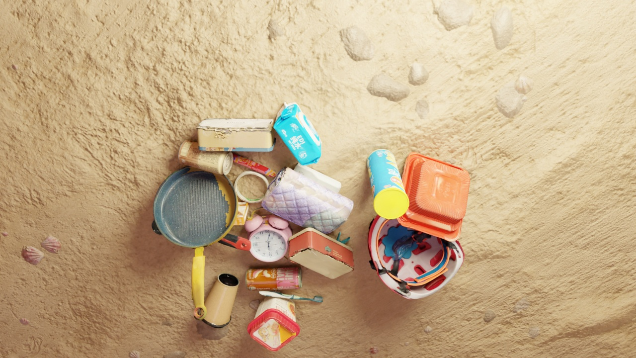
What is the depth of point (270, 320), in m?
1.188
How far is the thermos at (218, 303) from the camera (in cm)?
125.2
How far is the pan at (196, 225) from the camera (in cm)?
104.0
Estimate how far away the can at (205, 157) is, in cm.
105.9
